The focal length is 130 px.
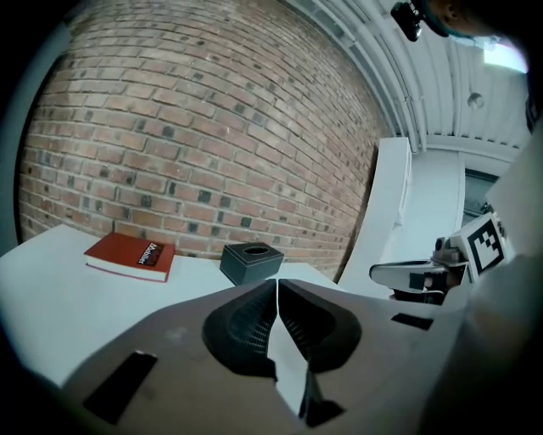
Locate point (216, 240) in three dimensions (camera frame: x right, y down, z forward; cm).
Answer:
(-21.7, 9.0, 46.1)

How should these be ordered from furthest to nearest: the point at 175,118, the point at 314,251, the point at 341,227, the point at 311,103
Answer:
the point at 341,227 → the point at 314,251 → the point at 311,103 → the point at 175,118

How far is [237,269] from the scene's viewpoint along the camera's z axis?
1.169 ft

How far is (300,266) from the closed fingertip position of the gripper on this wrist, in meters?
0.600

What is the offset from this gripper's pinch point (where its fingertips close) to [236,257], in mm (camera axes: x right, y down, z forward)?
(-118, 67, 252)

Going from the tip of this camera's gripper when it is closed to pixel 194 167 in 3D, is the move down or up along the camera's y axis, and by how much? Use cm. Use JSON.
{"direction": "up", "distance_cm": 21.6}

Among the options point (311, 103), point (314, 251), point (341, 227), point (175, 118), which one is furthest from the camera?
point (341, 227)

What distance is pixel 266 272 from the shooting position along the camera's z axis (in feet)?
1.419

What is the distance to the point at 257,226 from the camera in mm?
536

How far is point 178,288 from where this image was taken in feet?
0.847

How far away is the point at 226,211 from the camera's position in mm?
457

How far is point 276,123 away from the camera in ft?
1.508

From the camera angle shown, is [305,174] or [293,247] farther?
[293,247]

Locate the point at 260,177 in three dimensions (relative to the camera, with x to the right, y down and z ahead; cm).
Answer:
(-5.3, -15.8, 48.9)

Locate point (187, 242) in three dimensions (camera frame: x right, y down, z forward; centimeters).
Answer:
(-30.9, 9.1, 40.7)

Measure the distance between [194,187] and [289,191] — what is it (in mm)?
390

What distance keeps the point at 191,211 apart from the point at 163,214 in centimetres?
9.6

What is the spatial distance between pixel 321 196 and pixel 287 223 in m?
0.261

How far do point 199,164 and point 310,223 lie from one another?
1.931 feet

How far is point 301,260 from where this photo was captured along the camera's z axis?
73.6 cm

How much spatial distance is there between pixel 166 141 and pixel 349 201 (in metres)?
1.064

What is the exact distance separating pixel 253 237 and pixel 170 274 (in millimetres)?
333

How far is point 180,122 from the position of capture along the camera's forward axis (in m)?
0.299

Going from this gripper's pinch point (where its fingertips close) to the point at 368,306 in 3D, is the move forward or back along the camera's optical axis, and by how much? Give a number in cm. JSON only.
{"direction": "back", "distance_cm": 6.3}

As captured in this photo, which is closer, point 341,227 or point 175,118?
point 175,118

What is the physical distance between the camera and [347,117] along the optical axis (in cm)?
66.6

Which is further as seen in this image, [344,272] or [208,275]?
[344,272]
